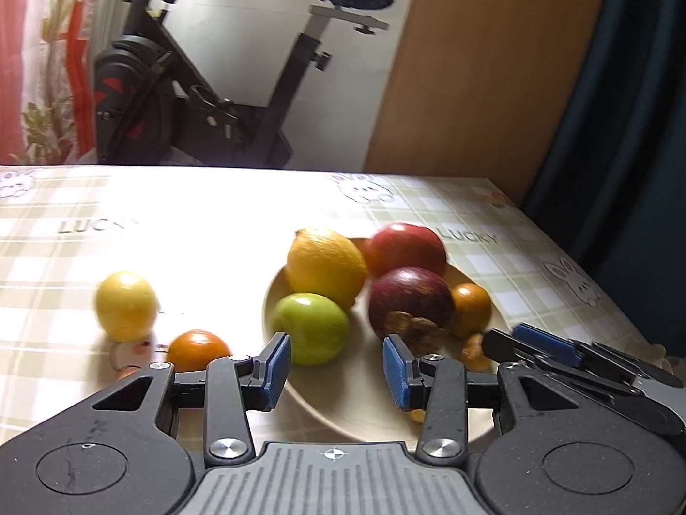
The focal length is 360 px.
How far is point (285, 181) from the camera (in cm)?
43.0
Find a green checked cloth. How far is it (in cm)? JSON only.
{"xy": [39, 236], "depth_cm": 25.8}
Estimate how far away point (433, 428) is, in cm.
6.7
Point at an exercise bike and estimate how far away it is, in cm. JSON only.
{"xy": [155, 102], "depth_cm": 95.5}
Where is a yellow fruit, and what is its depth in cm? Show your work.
Position in the image: (324, 264)
Endpoints: (288, 252), (364, 279)
Apparent size = sqrt((364 - 288)^2 + (279 - 252)^2) = 81 px
Actual size: about 5.5 cm
Distance = focal length * actual size / apparent size = 360 * 5.5 / 81 = 24.4 cm
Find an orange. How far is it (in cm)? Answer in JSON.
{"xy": [195, 347], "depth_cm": 17.9}
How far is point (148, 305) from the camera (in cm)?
20.3
